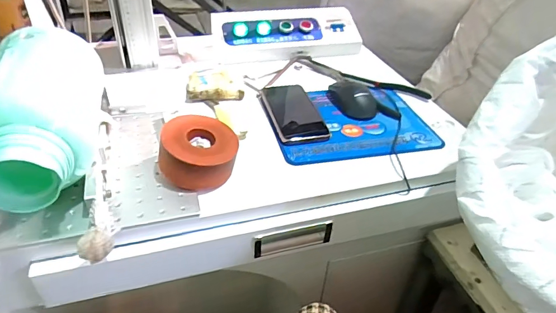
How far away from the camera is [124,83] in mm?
703

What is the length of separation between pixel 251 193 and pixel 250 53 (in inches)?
15.81

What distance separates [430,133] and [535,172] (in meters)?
0.166

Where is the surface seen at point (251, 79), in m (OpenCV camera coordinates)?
(-0.052, -0.150, 0.761)

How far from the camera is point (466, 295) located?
55.2 cm

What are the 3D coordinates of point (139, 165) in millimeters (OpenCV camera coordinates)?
(-191, 12, 537)

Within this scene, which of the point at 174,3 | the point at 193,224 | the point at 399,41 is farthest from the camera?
the point at 174,3

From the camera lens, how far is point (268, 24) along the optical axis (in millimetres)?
833

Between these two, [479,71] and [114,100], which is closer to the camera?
[114,100]

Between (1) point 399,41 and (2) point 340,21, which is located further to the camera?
(1) point 399,41

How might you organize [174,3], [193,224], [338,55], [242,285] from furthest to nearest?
1. [174,3]
2. [242,285]
3. [338,55]
4. [193,224]

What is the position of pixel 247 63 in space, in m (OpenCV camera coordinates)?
(-0.063, -0.192, 0.805)

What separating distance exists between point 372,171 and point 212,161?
8.94 inches

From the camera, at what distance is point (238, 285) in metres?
1.013

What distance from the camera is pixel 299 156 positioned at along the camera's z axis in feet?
1.877

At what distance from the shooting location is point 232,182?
1.704ft

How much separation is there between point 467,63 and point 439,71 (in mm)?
120

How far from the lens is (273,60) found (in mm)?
826

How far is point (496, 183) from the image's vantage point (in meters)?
0.421

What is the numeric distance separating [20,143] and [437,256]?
22.45 inches

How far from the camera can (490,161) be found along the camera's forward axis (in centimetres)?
42.0

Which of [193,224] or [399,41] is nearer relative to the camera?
[193,224]

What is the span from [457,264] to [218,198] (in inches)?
14.09
